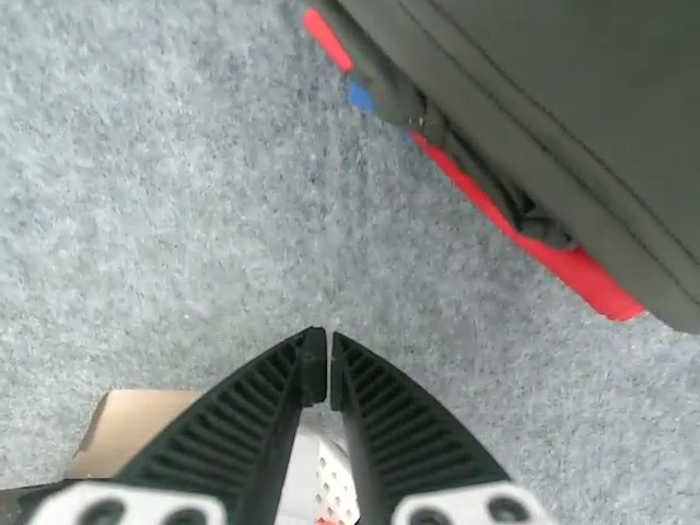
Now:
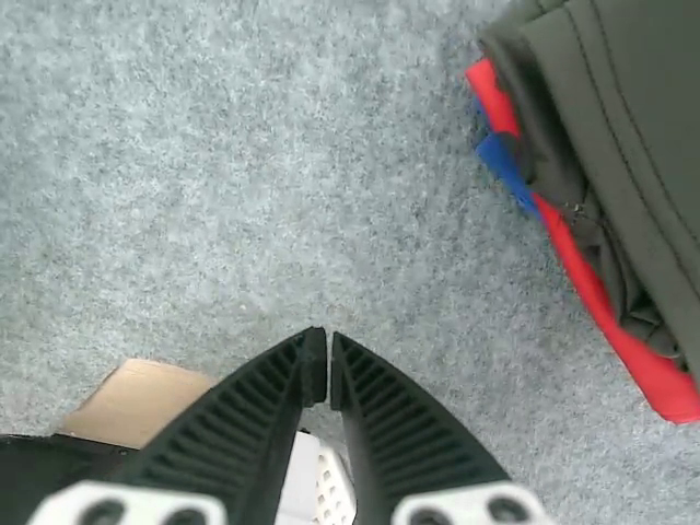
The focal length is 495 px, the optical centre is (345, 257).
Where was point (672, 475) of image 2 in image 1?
[693, 383]
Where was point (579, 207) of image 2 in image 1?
[423, 119]
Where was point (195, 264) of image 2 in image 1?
[130, 287]
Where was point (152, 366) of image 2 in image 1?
[128, 394]
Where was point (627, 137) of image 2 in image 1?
[431, 30]
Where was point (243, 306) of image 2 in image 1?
[186, 316]
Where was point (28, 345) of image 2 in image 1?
[16, 400]
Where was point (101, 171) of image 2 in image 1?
[20, 224]
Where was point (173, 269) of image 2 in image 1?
[113, 297]
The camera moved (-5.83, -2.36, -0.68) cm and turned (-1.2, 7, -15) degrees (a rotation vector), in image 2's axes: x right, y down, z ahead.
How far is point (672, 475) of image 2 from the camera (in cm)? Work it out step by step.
In image 1: (693, 383)
Lens distortion: small
Without the rotation = (693, 383) rotated by (1.2, -7, 15) degrees = (570, 436)
Parallax in x = 570 - 672 = -102 px
Pixels from centre = 570 - 345 = 225 px
Depth = (focal length * move right - pixels from centre * move ahead) / parallax = (495 * (-5.83) - 225 * (-0.68)) / (-102) = (-2885.85 - (-153)) / (-102) = -2732.85 / (-102) = 26.8 cm
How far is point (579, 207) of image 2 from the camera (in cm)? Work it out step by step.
In image 1: (423, 119)
Lens distortion: small
Without the rotation = (423, 119) rotated by (1.2, -7, 15) degrees = (397, 127)
Parallax in x = 397 - 579 = -182 px
Pixels from centre = 397 - 345 = 52 px
Depth = (focal length * move right - pixels from centre * move ahead) / parallax = (495 * (-5.83) - 52 * (-0.68)) / (-182) = (-2885.85 - (-35.36)) / (-182) = -2850.49 / (-182) = 15.7 cm
